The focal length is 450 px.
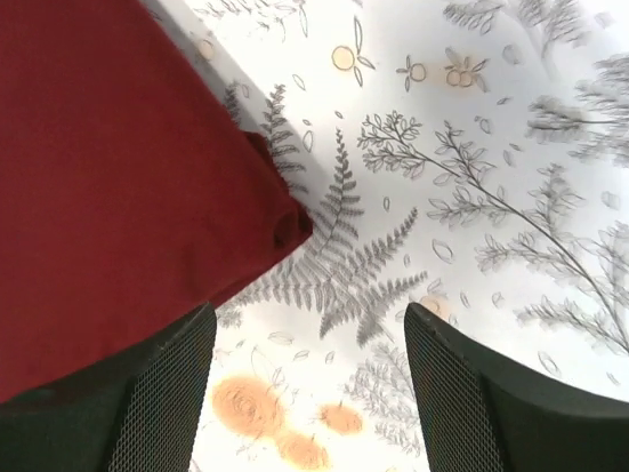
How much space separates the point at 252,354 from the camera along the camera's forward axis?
0.23 meters

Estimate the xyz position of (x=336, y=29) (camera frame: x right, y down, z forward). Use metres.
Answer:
(0.008, -0.074, 0.163)

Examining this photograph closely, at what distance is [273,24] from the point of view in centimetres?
17.0

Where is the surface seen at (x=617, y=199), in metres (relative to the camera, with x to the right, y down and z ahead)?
(0.105, -0.013, 0.156)

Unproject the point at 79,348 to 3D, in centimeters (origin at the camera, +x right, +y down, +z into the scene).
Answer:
(-13.4, 6.4, 25.0)

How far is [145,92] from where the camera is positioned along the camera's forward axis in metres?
0.19

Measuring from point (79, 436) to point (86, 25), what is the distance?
0.589 feet

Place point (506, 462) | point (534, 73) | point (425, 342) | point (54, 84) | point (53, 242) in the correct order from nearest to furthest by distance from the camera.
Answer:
point (506, 462), point (425, 342), point (534, 73), point (54, 84), point (53, 242)

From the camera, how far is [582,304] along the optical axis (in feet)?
0.56

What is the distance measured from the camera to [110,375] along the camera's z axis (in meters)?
0.09

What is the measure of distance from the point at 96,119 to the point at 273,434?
18.8 cm

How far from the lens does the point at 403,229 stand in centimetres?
18.3

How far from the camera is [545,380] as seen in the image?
0.274 feet

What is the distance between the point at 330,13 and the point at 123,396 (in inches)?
5.59

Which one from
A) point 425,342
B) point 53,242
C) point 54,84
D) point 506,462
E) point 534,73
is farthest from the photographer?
point 53,242

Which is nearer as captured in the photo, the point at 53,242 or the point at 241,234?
the point at 241,234

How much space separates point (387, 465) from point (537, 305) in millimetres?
121

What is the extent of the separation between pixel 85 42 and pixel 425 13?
5.47 inches

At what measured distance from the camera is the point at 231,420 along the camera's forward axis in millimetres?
257

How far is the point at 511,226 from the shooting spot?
17.0 cm

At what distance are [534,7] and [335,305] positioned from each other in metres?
0.14

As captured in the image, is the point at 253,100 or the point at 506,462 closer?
the point at 506,462

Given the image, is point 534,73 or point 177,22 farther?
point 177,22
